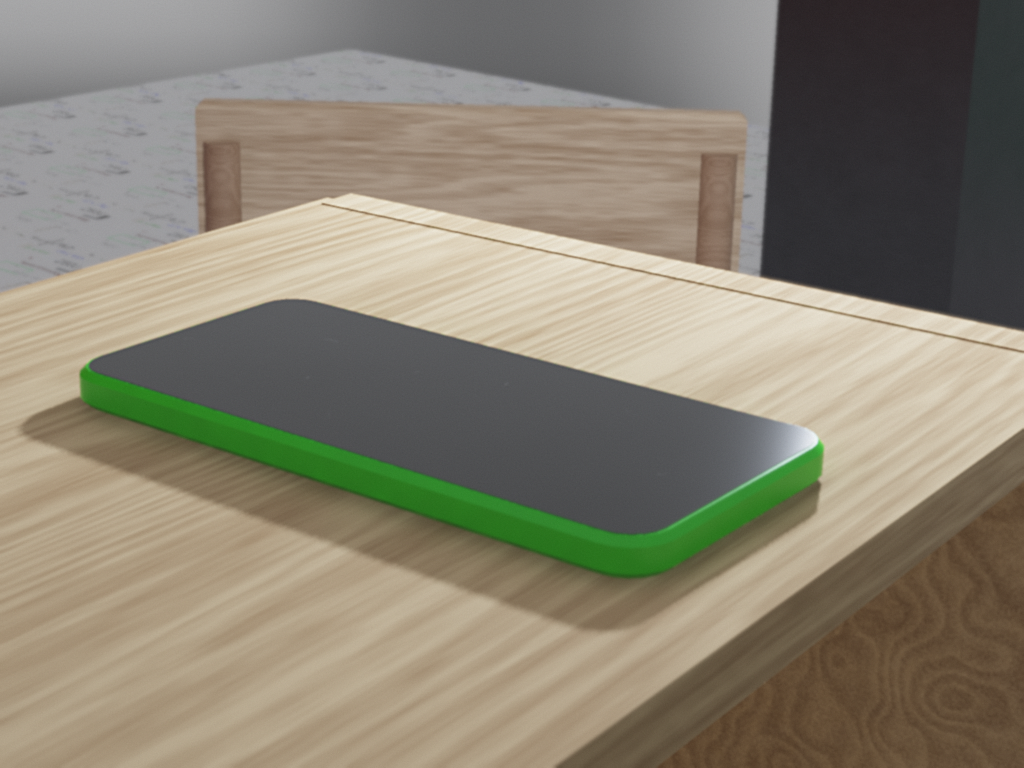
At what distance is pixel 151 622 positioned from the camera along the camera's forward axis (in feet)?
1.07

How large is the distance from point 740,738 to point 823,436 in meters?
0.16

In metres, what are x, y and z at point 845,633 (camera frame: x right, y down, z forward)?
(0.086, 0.064, 0.518)

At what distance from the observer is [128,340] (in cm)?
46.3

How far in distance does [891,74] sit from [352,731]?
3246 mm

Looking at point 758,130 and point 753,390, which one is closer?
point 753,390

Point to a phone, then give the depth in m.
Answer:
[463, 432], 0.389 m

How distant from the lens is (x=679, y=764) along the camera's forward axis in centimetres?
56.2

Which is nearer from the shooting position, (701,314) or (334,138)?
(701,314)

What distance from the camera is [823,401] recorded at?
1.425 ft

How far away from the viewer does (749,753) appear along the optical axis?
546 mm

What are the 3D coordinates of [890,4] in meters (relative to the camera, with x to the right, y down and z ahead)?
(0.637, -0.639, 3.388)

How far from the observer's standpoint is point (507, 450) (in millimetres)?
380

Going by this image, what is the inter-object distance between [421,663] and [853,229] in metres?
3.30

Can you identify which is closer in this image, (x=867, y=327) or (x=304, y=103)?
(x=867, y=327)

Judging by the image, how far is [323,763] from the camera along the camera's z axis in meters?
0.29

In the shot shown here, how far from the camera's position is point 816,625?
1.161ft

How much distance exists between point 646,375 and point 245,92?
18.047 feet
